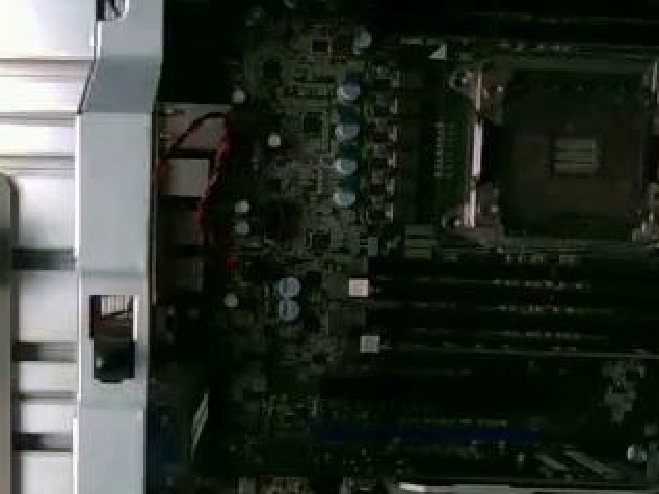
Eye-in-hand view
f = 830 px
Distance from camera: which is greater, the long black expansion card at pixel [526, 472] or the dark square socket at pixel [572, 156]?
The dark square socket is more distant.
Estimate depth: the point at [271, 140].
The camera is 13 inches from the point at [271, 140].
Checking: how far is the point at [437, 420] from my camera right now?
Maybe 13 inches.
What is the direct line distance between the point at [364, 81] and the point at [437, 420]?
About 6 inches, straight-line.
